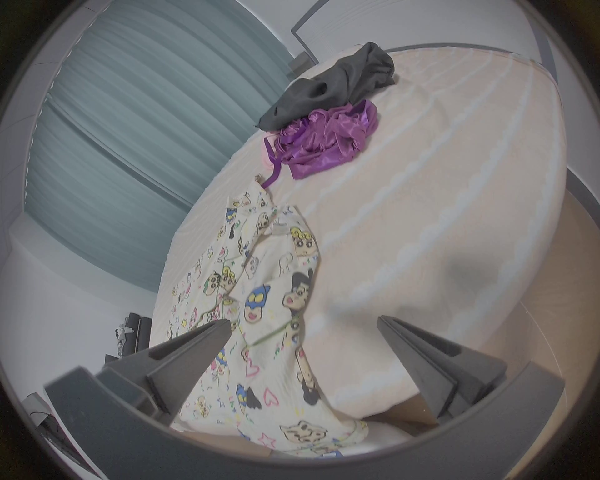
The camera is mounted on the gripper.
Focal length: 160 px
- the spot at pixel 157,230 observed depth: 1445 millimeters.
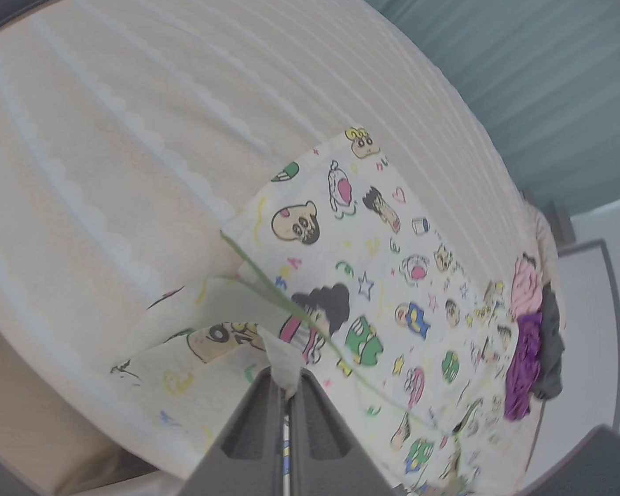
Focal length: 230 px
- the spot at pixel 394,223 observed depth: 269 millimeters.
